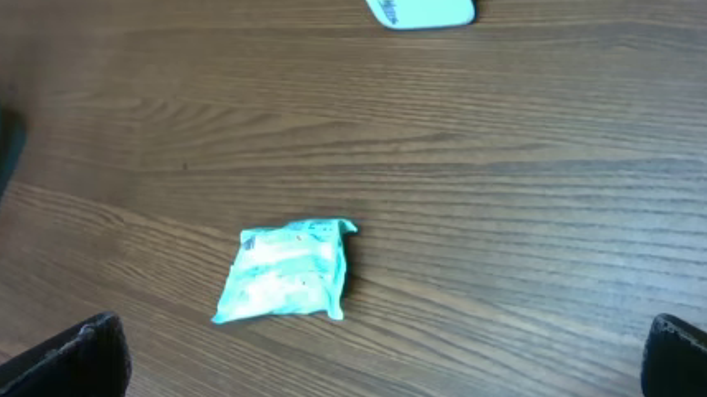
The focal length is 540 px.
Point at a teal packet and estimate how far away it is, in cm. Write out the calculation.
Pixel: (290, 264)
Edge pixels: (282, 227), (285, 313)
Span in the image = √((285 - 282)² + (313 - 227)²) = 86 px
True span ≈ 6.7 cm
Distance = focal length × true span / span in the image = 540 × 6.7 / 86 = 42.1 cm
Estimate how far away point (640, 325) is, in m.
0.33
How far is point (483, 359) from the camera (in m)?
0.37
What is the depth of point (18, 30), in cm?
76.3
